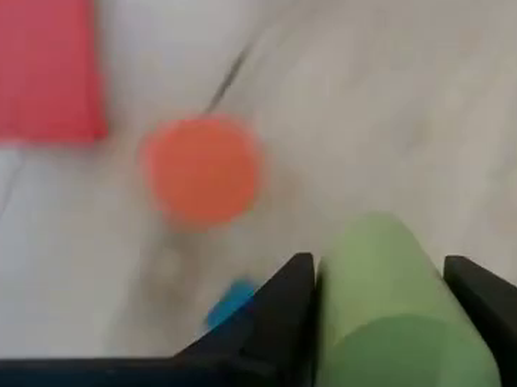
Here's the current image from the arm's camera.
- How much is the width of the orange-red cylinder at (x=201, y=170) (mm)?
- ~30 millimetres
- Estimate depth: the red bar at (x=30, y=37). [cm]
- ~12.8 centimetres
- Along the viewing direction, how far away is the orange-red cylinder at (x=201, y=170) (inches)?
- ~4.7 inches
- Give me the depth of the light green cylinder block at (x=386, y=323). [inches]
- ~2.6 inches
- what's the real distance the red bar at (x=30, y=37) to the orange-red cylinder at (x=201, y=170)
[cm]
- ~6.3 centimetres
